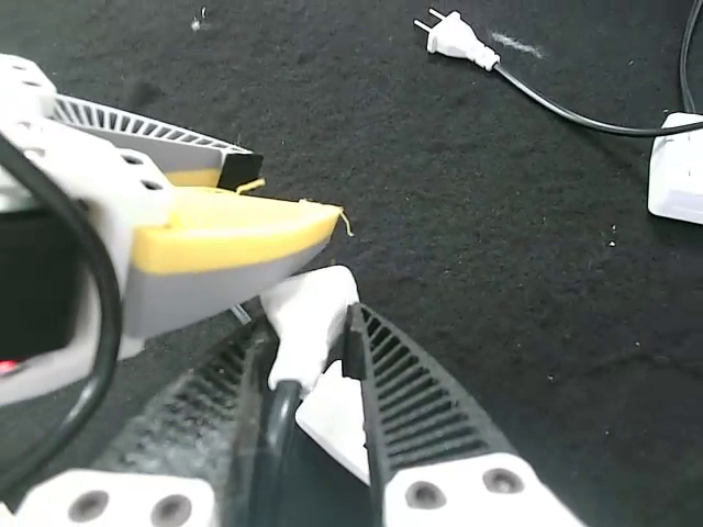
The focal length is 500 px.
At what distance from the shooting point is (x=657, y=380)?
7.22 inches

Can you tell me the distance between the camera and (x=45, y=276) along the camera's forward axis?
8.2cm

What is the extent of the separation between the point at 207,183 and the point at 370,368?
0.079 metres

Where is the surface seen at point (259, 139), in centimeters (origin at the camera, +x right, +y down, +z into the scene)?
(-4.7, -6.4, 27.4)

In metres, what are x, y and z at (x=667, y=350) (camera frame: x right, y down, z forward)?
(0.122, 0.035, 0.189)

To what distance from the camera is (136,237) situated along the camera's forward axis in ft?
0.288

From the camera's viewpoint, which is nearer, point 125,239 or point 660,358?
point 125,239

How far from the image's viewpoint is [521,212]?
229 millimetres

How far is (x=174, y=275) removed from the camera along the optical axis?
9.2 centimetres

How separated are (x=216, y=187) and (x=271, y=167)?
11.2 cm

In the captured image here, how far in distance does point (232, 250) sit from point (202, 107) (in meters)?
0.220

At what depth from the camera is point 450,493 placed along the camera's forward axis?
2.92 inches

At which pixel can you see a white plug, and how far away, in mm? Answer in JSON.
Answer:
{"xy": [312, 300], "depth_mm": 123}

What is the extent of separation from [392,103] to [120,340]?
223mm

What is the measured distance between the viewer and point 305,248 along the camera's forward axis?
120mm

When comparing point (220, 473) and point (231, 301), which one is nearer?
point (220, 473)

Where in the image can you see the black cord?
(275, 434)

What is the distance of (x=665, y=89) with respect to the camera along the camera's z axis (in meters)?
0.260
